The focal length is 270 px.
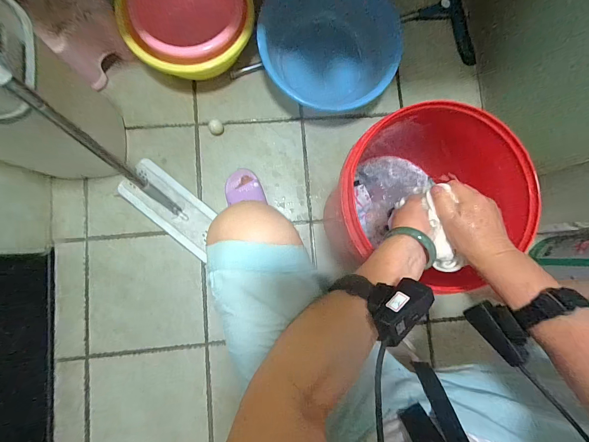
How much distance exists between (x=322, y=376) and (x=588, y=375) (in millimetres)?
238

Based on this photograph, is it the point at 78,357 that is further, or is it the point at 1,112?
the point at 78,357

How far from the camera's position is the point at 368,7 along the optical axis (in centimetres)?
71.1

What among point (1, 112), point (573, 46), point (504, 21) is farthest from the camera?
point (504, 21)

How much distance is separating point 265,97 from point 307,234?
0.418 meters

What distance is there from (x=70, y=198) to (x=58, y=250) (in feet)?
0.457

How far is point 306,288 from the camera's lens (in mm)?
290

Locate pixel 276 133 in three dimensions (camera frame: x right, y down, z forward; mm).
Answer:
(-52, -252, 777)

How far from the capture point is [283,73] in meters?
0.796

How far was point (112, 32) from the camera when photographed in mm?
708

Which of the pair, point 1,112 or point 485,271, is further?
point 1,112

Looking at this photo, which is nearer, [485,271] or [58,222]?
[485,271]

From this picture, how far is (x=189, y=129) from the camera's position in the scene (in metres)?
0.766

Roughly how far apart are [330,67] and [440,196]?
606 millimetres

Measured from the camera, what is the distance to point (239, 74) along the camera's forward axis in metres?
0.788

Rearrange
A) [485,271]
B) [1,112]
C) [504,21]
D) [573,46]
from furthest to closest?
[504,21] > [573,46] > [1,112] > [485,271]

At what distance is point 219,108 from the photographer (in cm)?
78.1

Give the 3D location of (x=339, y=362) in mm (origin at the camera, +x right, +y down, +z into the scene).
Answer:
(43, 137, 262)

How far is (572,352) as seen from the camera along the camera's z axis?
254mm

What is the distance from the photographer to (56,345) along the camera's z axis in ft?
2.278

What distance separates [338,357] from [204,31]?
2.704ft

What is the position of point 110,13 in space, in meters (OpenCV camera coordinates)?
(-0.469, -0.530, 0.690)

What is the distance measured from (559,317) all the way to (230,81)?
2.795 ft
